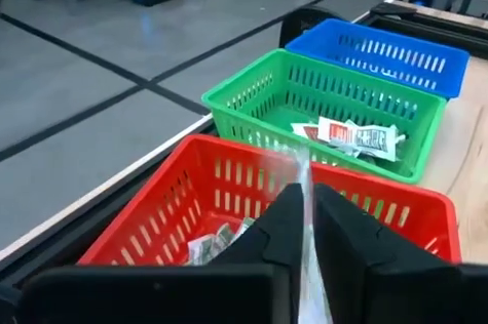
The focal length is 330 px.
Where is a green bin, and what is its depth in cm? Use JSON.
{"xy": [291, 88], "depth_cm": 31.5}
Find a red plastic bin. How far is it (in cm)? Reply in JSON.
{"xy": [216, 185], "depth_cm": 21.1}
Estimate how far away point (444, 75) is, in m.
0.33
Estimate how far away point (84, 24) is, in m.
2.71
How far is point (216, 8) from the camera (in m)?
3.12
